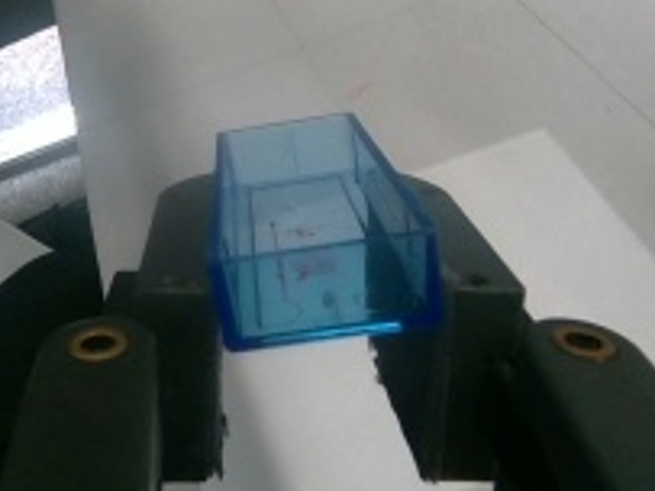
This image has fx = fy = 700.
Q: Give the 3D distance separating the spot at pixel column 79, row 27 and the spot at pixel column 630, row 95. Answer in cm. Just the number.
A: 25.5
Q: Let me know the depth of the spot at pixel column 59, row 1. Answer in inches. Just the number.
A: 14.1
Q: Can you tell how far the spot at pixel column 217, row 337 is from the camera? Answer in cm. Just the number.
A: 7.9
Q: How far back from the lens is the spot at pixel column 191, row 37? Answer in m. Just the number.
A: 0.323
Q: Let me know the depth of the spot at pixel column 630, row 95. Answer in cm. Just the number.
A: 26.3
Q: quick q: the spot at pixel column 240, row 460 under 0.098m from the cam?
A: No
